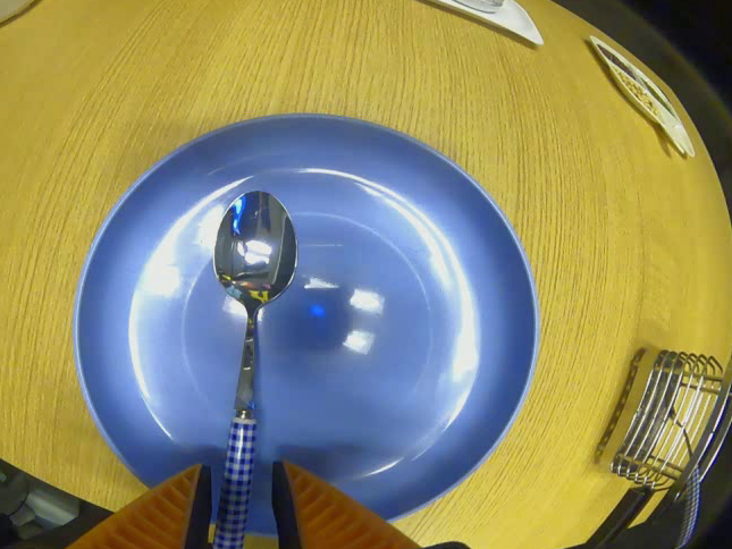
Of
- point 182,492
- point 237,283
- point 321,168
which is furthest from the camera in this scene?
point 321,168

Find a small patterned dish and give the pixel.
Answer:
[644, 94]

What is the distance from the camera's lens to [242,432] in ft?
0.423

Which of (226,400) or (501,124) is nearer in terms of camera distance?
(226,400)

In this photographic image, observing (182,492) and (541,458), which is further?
(541,458)

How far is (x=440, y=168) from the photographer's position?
0.170 meters

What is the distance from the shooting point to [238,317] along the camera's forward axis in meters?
0.156

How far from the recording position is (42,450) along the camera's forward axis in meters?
0.126

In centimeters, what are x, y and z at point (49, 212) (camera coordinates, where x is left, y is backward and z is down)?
(16.8, -14.9, -4.8)

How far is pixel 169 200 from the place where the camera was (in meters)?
0.141

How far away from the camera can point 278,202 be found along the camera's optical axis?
159 millimetres

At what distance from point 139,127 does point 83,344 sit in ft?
0.465

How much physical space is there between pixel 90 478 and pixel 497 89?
15.09 inches

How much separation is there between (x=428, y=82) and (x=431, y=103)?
22mm

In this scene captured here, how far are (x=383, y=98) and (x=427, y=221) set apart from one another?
92 mm

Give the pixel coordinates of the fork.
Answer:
(689, 509)

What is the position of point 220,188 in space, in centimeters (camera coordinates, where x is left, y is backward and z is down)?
(6.2, -15.5, -4.6)

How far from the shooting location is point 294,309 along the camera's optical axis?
163mm

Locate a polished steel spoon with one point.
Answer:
(252, 292)

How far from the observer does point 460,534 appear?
17.9 cm

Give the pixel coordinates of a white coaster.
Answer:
(519, 15)
